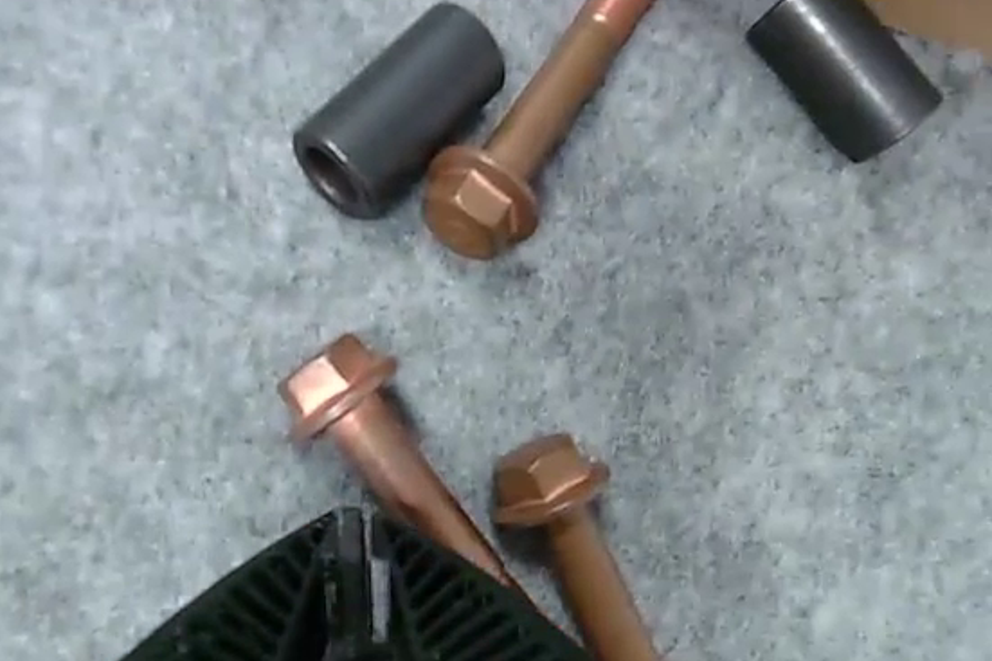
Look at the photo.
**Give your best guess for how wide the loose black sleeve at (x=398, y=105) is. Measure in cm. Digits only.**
1.6

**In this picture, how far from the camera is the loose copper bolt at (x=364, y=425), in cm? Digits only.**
12.1

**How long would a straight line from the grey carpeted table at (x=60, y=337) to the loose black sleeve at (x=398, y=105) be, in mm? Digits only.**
61

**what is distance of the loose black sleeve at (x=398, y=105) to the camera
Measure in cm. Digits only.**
12.3

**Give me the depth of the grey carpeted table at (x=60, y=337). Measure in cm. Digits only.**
12.1

